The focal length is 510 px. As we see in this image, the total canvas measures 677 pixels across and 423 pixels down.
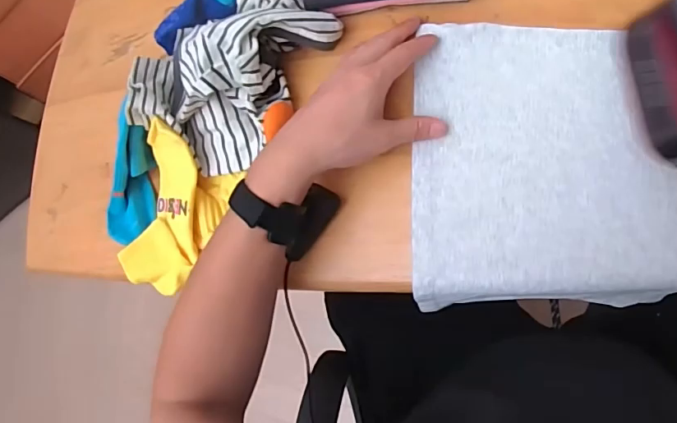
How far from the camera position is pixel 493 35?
17.99 inches

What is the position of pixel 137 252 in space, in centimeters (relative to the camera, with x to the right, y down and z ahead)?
(-21.9, 4.2, 51.1)

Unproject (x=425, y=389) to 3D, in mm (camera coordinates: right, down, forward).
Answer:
(83, 186, 503)

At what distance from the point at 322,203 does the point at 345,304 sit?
18.2 centimetres

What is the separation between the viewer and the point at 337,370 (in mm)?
584

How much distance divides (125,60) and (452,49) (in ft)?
1.393

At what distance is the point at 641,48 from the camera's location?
11.28 inches

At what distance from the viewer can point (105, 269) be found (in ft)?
1.891

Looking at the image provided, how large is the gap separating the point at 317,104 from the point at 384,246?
144 millimetres

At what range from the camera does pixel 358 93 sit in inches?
16.29

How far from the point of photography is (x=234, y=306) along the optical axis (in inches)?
15.59

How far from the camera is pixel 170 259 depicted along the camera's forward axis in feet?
1.668

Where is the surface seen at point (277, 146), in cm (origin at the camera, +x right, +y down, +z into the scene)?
(-5.2, -5.3, 41.8)

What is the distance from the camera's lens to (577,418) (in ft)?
1.130

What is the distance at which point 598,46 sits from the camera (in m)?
0.422
